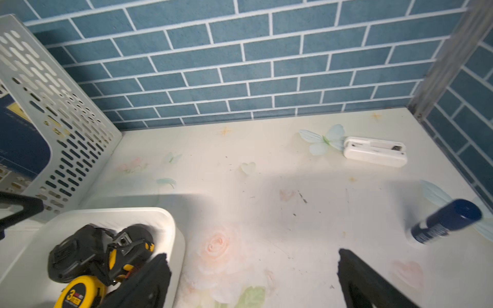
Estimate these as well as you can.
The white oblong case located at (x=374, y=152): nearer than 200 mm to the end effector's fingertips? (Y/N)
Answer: N
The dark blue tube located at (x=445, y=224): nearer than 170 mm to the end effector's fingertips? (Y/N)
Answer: N
